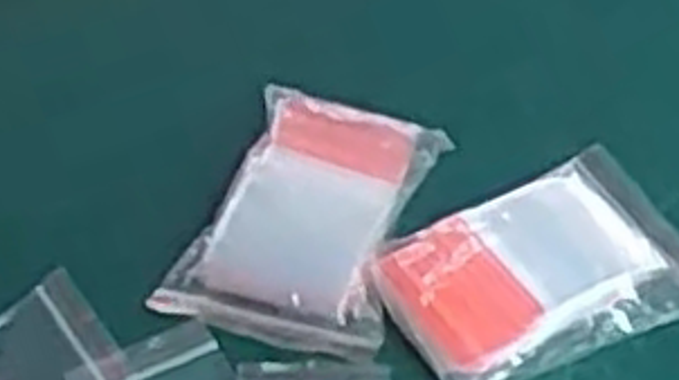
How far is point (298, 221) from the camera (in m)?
0.502
